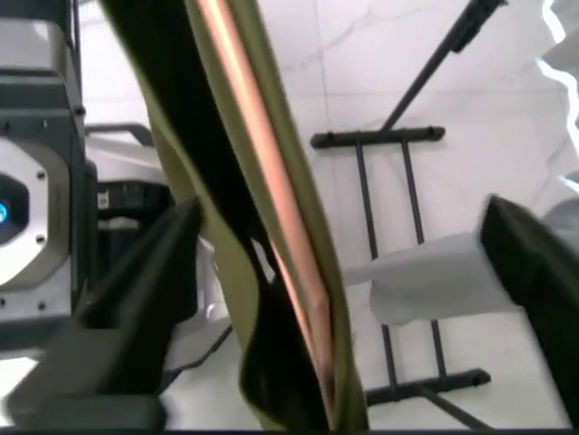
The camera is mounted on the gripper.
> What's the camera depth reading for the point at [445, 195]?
Around 45.7 inches.
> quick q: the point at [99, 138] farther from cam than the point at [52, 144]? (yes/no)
Yes.
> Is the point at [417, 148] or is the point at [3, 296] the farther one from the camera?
The point at [417, 148].
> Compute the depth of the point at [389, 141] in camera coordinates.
Around 46.0 inches.
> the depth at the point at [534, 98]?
Around 49.1 inches.
